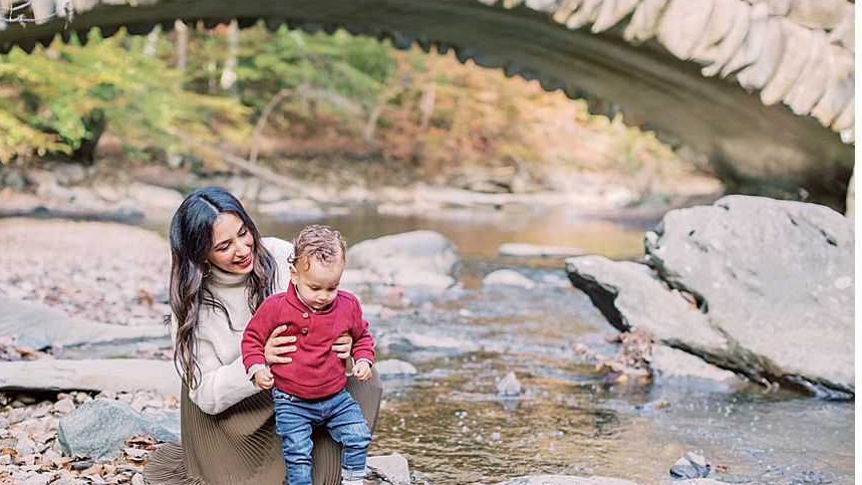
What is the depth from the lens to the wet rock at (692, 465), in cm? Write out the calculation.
Edge pixels: (670, 468), (710, 468)
True size across the view ≈ 19.0 cm
Size in pixels = 710 - 670 = 40 px
Focal length ≈ 800 px
Depth = focal length × true size / size in pixels = 800 × 19.0 / 40 = 380.0 cm
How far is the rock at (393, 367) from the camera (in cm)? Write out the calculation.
Edge pixels: (375, 370), (415, 367)
True size across the view ≈ 27.7 cm
Size in pixels = √((415 - 375)² + (370 - 367)²) = 40 px
Depth = focal length × true size / size in pixels = 800 × 27.7 / 40 = 554.0 cm
